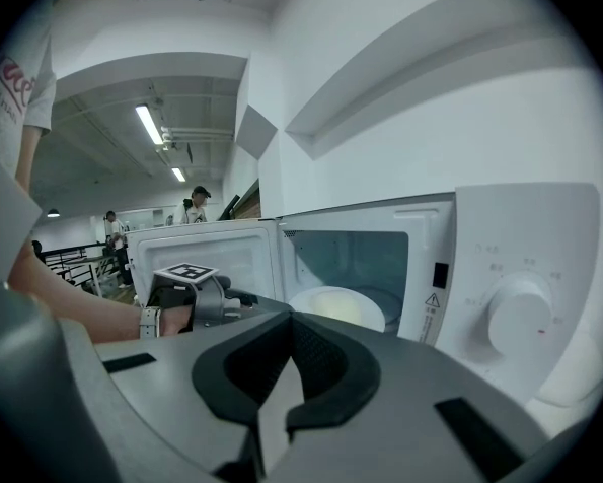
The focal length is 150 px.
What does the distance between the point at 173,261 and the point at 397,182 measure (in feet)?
2.128

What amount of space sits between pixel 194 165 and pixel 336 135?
4.940 m

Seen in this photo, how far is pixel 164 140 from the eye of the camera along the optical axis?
6.575ft

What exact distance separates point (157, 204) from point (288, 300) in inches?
249.20

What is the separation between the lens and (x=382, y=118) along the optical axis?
41.0 centimetres

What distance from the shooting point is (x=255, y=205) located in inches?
81.12

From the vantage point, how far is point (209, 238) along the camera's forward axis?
300 mm

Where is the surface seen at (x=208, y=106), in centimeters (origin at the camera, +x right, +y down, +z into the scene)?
(-164.3, -242.3, 189.9)

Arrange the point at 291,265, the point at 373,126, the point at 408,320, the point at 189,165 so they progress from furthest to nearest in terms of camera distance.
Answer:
the point at 189,165 > the point at 373,126 > the point at 291,265 > the point at 408,320

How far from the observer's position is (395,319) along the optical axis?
0.260m

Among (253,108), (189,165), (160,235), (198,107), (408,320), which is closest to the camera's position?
(408,320)

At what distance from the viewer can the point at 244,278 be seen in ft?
1.156

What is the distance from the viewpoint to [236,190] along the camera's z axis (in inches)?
94.61

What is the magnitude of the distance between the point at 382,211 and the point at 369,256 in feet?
1.175

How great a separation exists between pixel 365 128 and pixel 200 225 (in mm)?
635

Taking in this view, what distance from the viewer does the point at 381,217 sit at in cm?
15.2

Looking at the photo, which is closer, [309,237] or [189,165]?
[309,237]

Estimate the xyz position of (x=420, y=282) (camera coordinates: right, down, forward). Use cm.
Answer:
(11.3, 3.9, 12.4)

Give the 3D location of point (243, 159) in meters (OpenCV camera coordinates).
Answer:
(-0.756, -1.079, 1.794)

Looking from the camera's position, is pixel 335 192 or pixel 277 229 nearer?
pixel 277 229

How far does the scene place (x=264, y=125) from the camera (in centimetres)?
68.2

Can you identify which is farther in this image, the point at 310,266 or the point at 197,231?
the point at 310,266

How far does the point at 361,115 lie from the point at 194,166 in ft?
16.845
